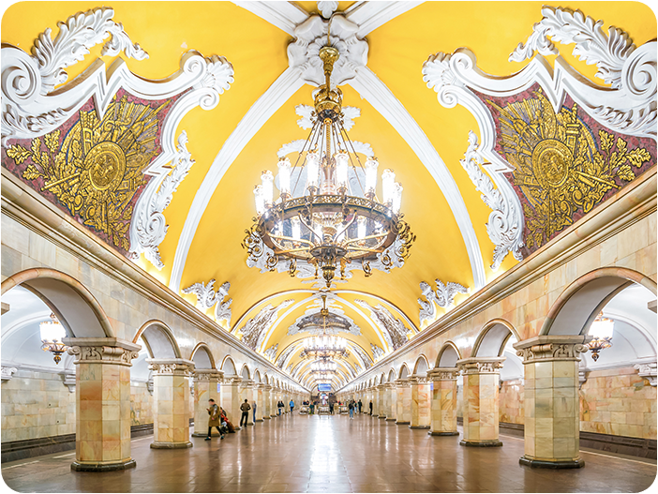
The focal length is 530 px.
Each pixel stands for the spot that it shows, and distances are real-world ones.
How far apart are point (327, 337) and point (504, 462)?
23331 millimetres

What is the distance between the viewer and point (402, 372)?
2334 cm

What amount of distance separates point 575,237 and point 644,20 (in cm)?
313

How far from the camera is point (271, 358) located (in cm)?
3117

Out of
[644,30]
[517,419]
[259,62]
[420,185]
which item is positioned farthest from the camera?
[517,419]

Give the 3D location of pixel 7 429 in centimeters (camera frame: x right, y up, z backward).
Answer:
(-731, -416, -1216)

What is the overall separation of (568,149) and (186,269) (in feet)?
28.4

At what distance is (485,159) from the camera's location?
8891mm

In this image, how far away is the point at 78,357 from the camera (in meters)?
8.77

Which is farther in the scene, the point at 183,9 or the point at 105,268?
the point at 105,268

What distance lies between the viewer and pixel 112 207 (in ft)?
27.8

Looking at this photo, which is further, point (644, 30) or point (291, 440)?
point (291, 440)

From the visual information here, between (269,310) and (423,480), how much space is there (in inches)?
602

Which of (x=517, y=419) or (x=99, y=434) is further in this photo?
(x=517, y=419)

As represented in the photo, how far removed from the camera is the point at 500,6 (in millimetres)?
6367

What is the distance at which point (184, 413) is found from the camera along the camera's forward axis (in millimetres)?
12625

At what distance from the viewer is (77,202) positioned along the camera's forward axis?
7473mm

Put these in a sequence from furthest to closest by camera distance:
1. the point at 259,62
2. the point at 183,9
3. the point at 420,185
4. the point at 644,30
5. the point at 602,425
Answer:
the point at 602,425, the point at 420,185, the point at 259,62, the point at 183,9, the point at 644,30

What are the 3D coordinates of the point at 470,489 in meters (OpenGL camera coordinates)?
(1.89, -3.24, -7.14)

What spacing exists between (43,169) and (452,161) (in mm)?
6703

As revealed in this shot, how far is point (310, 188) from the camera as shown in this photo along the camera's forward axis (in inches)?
270

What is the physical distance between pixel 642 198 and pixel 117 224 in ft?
24.7

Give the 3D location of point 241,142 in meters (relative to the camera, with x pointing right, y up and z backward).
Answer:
(-1.60, 1.90, -9.77)
